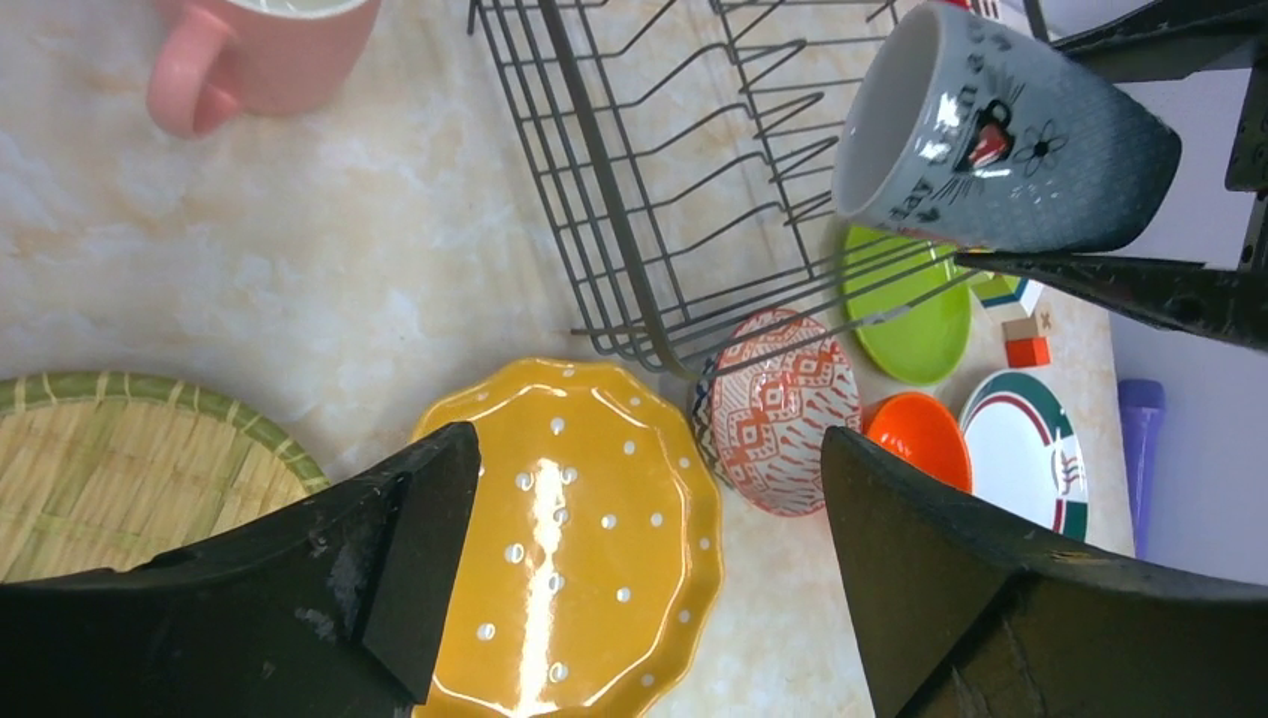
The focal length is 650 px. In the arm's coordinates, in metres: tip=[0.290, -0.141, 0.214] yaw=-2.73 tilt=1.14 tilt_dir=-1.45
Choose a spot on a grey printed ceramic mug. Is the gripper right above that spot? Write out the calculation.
Grey printed ceramic mug: at (1001, 153)
Spot straight below the gripper: (434, 465)
Error right in the picture ≈ 0.093 m
Error up in the picture ≈ 0.081 m
Picture right, in the arm's axes = (cos(yaw), sin(yaw)) = (cos(-2.73), sin(-2.73)) = (-0.916, -0.400)
Picture up, in the arm's axes = (-sin(yaw), cos(yaw)) = (0.400, -0.916)
Move = error right · picture right + error up · picture up = 0.093 · (-0.916, -0.400) + 0.081 · (0.400, -0.916) = (-0.053, -0.111) m
Target = tip + move = (0.290, -0.141) + (-0.053, -0.111) = (0.237, -0.252) m
Length of the move = √((-0.053)² + (-0.111)²) = 0.123 m
Lined up (within 0.02 m)? 0.123 ≥ 0.02, so no
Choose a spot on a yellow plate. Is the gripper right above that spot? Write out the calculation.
Yellow plate: at (588, 584)
Spot straight below the gripper: (434, 465)
Error right in the picture ≈ 0.082 m
Error up in the picture ≈ -0.061 m
Picture right, in the arm's axes = (cos(yaw), sin(yaw)) = (cos(-2.73), sin(-2.73)) = (-0.916, -0.400)
Picture up, in the arm's axes = (-sin(yaw), cos(yaw)) = (0.400, -0.916)
Move = error right · picture right + error up · picture up = 0.082 · (-0.916, -0.400) + (-0.061) · (0.400, -0.916) = (-0.100, 0.023) m
Target = tip + move = (0.290, -0.141) + (-0.100, 0.023) = (0.190, -0.118) m
Length of the move = √((-0.100)² + 0.023²) = 0.103 m
Lined up (within 0.02 m)? 0.103 ≥ 0.02, so no
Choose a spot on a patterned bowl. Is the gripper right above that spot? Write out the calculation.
Patterned bowl: at (776, 403)
Spot straight below the gripper: (434, 465)
Error right in the picture ≈ 0.212 m
Error up in the picture ≈ 0.043 m
Picture right, in the arm's axes = (cos(yaw), sin(yaw)) = (cos(-2.73), sin(-2.73)) = (-0.916, -0.400)
Picture up, in the arm's axes = (-sin(yaw), cos(yaw)) = (0.400, -0.916)
Move = error right · picture right + error up · picture up = 0.212 · (-0.916, -0.400) + 0.043 · (0.400, -0.916) = (-0.177, -0.124) m
Target = tip + move = (0.290, -0.141) + (-0.177, -0.124) = (0.113, -0.265) m
Length of the move = √((-0.177)² + (-0.124)²) = 0.216 m
Lined up (within 0.02 m)? 0.216 ≥ 0.02, so no
